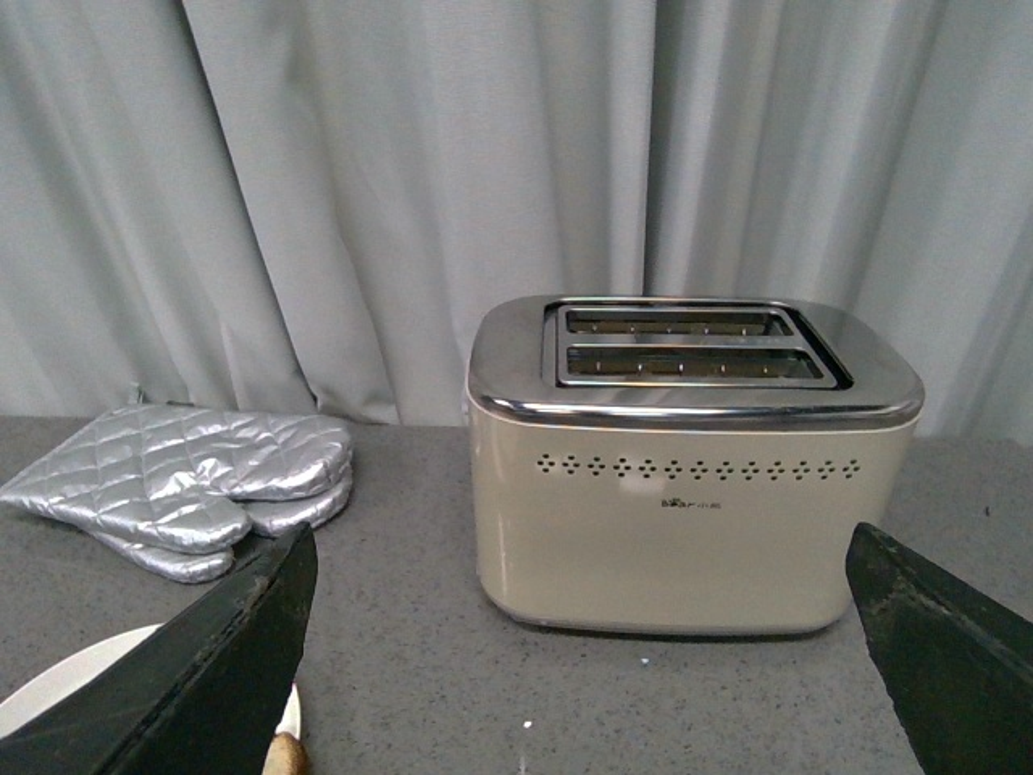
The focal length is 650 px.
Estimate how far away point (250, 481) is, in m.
0.501
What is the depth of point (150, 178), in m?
0.519
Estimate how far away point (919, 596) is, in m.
0.083
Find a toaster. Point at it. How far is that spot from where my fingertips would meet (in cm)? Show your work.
Where the fingertips would meet: pixel (567, 539), depth ≈ 10.0 cm
Toaster: pixel (683, 456), depth ≈ 32.8 cm
Forward = object depth − fingertip depth = 32.8 − 10.0 = 22.8 cm
Right of the fingertips ≈ 7.7 cm
Down from the fingertips ≈ 0.9 cm
Total distance = √(forward² + right² + down²) = √(22.8² + 7.7² + 0.9²) = 24.1 cm
